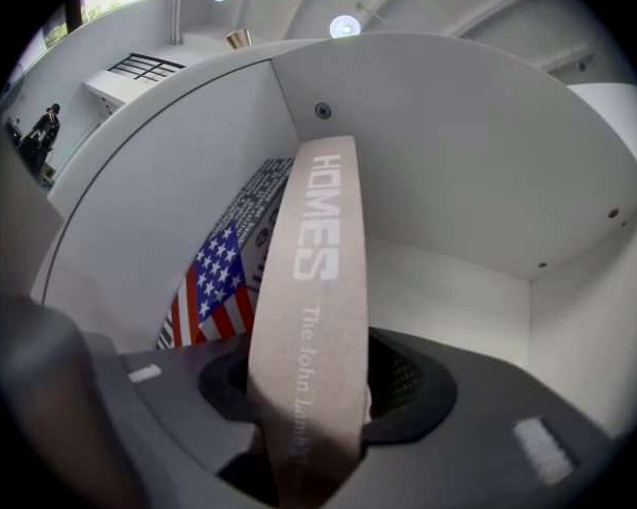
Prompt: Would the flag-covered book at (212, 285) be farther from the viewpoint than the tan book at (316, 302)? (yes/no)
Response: Yes

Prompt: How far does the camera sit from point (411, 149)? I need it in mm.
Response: Approximately 104 mm

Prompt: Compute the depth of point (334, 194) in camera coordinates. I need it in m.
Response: Approximately 0.07 m

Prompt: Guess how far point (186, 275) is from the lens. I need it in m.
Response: Approximately 0.08 m

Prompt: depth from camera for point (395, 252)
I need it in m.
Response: Approximately 0.21 m

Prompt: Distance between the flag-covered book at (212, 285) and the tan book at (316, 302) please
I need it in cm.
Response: Approximately 6 cm

